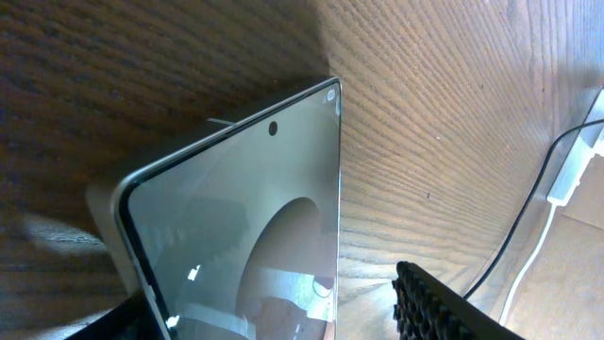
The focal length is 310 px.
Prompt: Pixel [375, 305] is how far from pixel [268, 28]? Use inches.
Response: 7.3

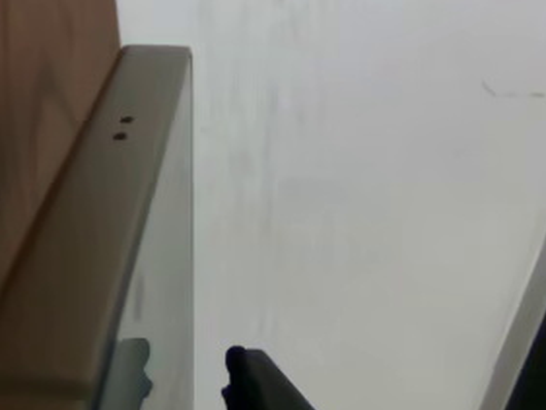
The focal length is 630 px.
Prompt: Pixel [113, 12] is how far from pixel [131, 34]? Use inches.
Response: 1.0

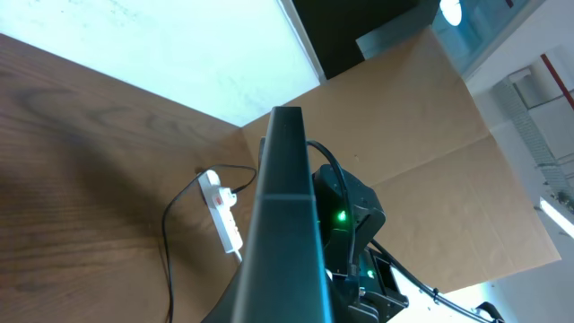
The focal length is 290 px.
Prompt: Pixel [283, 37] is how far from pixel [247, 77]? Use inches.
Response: 6.6

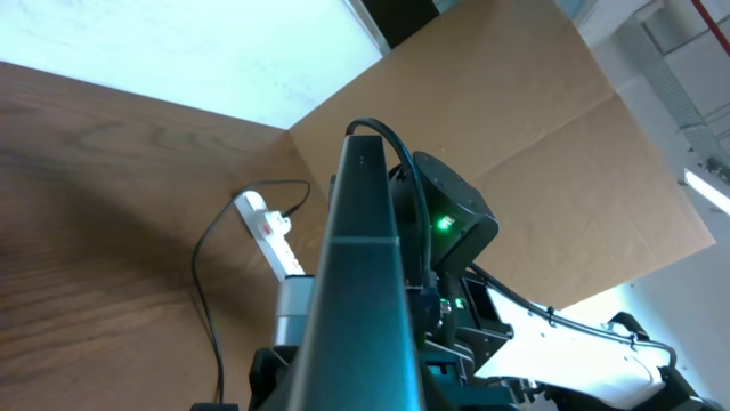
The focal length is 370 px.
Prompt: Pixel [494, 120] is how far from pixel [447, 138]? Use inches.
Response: 5.0

